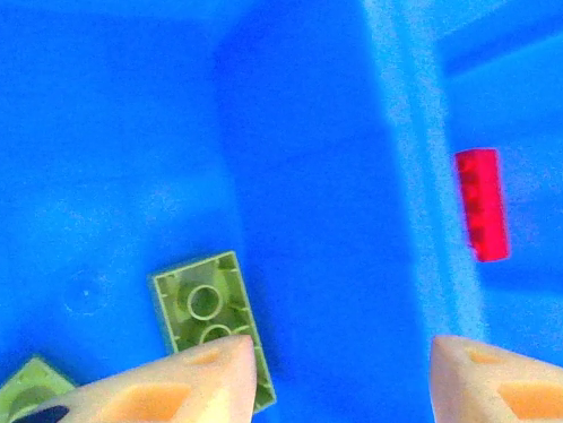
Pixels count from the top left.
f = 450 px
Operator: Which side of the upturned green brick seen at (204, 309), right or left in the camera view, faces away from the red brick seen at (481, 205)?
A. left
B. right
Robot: A. left
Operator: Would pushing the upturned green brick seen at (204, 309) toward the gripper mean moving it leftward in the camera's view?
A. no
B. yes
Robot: A. no
